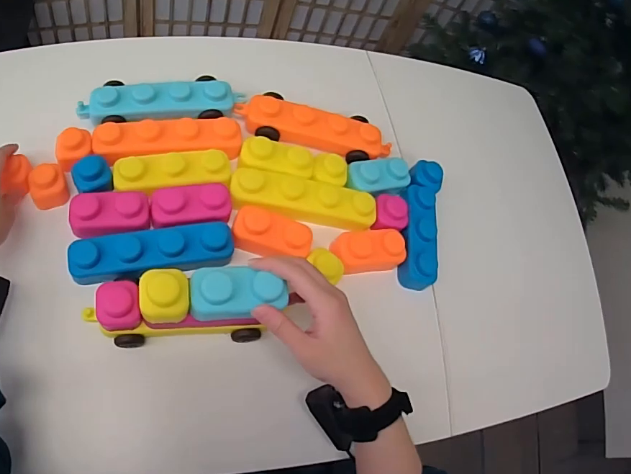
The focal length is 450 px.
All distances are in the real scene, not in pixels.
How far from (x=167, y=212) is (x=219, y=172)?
0.252 feet

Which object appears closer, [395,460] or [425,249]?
[395,460]

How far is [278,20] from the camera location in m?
1.231

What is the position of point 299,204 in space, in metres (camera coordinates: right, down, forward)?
(-0.018, -0.037, 0.508)

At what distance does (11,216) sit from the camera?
1.230 feet

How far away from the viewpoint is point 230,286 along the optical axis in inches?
14.84

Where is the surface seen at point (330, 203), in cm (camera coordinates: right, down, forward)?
(1.8, -3.9, 51.9)

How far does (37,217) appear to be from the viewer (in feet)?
1.431

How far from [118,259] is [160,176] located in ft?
0.347

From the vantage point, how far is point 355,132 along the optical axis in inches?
22.42

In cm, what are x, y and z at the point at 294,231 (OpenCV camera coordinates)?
(-2.3, -0.6, 48.5)

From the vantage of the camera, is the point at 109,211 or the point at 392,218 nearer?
the point at 109,211

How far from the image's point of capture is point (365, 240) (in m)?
0.513

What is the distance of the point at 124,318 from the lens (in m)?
0.373

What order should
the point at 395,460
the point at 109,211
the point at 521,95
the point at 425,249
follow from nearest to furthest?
the point at 395,460
the point at 109,211
the point at 425,249
the point at 521,95

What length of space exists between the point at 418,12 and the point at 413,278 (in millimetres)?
1084

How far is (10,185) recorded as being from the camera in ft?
1.292

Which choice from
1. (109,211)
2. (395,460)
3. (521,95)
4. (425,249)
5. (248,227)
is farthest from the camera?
(521,95)

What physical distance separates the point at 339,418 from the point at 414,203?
0.937ft

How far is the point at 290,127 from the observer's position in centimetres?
55.3

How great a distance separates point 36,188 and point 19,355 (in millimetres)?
188

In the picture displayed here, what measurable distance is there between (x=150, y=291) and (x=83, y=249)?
0.118 metres

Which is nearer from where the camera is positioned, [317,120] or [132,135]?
[132,135]
